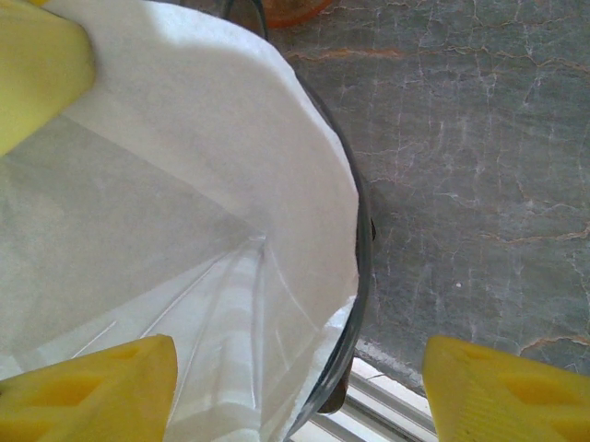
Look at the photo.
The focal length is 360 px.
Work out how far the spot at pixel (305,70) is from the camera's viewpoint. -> About 0.249 metres
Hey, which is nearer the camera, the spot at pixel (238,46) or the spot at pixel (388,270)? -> The spot at pixel (238,46)
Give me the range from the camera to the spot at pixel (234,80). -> About 0.080 metres
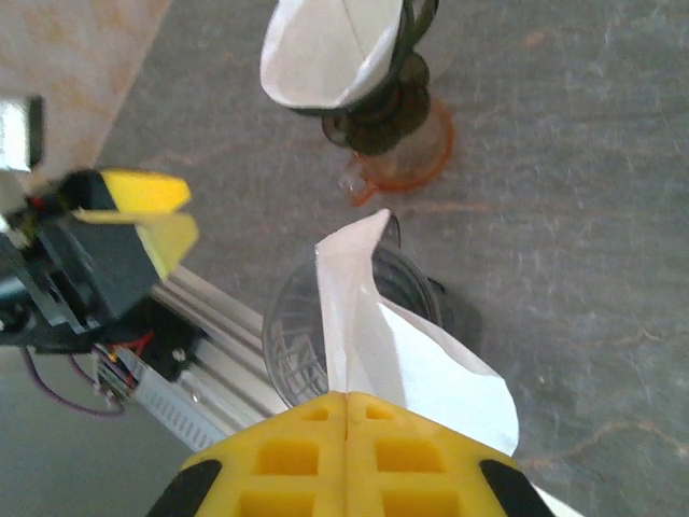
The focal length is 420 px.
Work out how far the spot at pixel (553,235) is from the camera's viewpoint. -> About 0.352 metres
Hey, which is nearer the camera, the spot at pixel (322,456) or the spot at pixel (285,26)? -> The spot at pixel (322,456)
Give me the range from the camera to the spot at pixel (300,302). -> About 0.256 metres
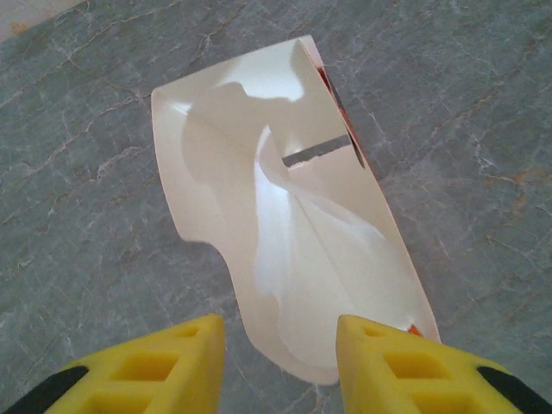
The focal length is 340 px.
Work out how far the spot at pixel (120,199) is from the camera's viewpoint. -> About 0.248 metres
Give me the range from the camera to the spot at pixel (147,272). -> About 0.235 metres
